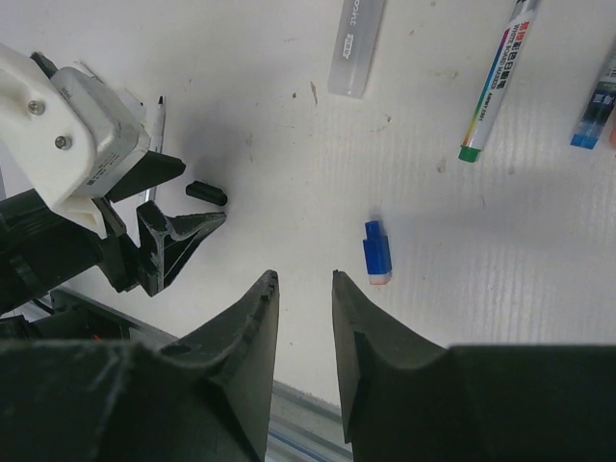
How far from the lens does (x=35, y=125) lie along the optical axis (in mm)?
152

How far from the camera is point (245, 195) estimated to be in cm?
30.2

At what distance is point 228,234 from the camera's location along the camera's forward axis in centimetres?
32.3

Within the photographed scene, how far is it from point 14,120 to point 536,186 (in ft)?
0.782

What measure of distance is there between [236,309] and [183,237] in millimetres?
162

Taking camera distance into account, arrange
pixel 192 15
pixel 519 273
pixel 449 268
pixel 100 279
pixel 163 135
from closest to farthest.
1. pixel 519 273
2. pixel 449 268
3. pixel 192 15
4. pixel 163 135
5. pixel 100 279

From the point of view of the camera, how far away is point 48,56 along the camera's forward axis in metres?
0.442

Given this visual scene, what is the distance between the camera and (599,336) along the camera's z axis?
0.184 meters

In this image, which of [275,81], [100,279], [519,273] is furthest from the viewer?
[100,279]

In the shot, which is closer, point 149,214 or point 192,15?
point 149,214

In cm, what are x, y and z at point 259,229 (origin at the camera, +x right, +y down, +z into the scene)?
(-4.0, -0.3, 30.1)

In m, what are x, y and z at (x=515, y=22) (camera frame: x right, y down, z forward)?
(0.096, -0.098, 0.173)

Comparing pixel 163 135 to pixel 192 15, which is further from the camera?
pixel 163 135

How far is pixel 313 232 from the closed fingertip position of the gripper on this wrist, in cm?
12.4

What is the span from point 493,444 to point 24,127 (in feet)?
0.622

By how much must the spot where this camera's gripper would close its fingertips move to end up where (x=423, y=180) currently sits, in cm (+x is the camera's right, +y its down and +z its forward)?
(6.9, -4.9, 7.0)

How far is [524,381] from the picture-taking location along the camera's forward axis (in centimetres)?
3.2

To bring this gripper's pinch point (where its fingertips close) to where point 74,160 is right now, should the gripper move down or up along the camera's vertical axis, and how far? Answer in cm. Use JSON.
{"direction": "up", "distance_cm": 4.9}

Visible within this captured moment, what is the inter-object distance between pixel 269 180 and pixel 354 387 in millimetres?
224

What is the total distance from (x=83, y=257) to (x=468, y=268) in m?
0.226

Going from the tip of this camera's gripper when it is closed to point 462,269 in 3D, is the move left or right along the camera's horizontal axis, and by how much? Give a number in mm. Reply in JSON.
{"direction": "right", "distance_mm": 90}

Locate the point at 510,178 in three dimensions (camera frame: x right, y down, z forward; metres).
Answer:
(0.104, -0.029, 0.193)

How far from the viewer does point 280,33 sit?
25.5 centimetres

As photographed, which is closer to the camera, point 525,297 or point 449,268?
point 525,297

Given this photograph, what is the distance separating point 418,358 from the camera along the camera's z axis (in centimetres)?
6.7

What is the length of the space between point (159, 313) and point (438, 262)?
0.316 meters

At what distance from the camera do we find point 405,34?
0.685 feet
